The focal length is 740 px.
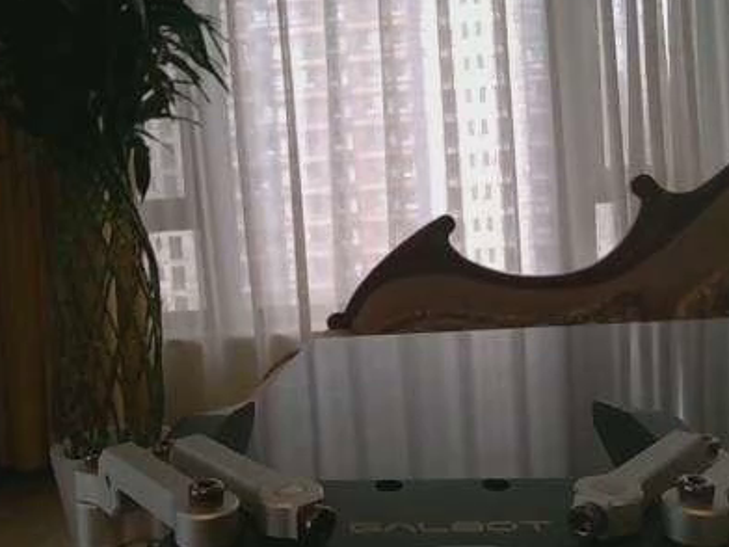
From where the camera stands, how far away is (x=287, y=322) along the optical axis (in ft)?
8.91

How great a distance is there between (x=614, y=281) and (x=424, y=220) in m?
0.81

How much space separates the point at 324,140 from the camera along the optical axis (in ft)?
8.64

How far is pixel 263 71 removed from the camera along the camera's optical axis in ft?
8.63

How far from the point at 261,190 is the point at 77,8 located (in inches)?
40.08

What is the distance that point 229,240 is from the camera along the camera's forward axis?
8.946 feet

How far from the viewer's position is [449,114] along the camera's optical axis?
2.58 metres

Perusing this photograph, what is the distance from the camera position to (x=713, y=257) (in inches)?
74.91

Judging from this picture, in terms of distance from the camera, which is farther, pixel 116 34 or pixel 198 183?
pixel 198 183

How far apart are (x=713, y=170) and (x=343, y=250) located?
4.380ft

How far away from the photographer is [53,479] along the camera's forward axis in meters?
2.74

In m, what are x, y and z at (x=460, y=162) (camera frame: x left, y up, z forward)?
(-0.341, 0.396, 2.593)

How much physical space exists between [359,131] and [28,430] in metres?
1.60

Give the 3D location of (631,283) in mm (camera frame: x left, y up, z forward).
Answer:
(-716, -27, 1945)

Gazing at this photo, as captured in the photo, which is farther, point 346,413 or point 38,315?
point 38,315

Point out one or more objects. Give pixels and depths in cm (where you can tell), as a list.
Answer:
- tabletop (627, 387)
- sofa (683, 248): 195.0 cm

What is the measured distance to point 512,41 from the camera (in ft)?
8.31
